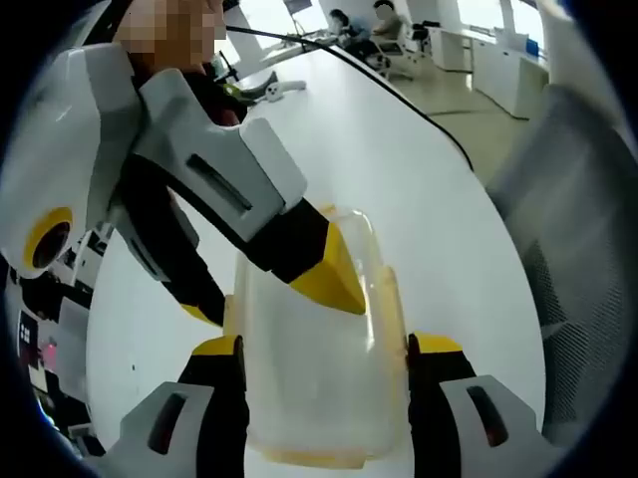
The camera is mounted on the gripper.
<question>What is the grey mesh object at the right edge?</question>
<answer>The back of a chair</answer>
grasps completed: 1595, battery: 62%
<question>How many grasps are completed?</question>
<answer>1595 grasps have been completed.</answer>
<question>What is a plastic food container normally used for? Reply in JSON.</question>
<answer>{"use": "storing food"}</answer>
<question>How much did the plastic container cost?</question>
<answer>Can't tell from the photo</answer>
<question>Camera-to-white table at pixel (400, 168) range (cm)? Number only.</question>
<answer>25.6</answer>
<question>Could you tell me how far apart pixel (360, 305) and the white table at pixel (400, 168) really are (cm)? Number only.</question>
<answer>22.1</answer>
